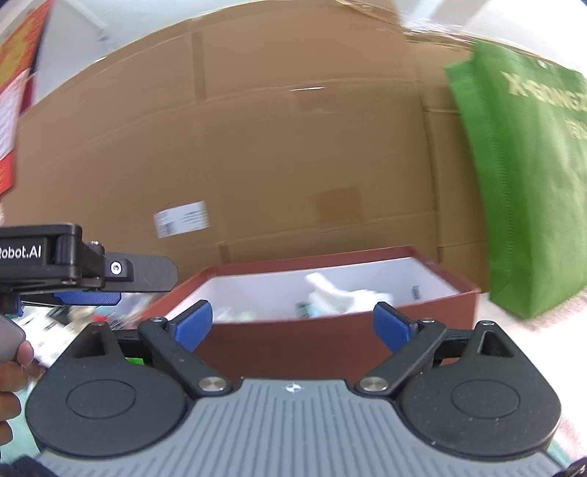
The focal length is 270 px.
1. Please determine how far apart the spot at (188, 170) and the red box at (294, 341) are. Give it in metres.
about 0.30 metres
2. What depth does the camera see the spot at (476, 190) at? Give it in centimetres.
about 38 centimetres
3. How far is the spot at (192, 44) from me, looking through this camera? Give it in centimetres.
about 33 centimetres
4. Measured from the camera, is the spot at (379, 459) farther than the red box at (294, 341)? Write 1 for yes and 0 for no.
0
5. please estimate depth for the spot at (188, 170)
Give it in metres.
about 0.38 metres
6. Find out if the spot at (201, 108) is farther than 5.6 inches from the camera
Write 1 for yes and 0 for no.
1
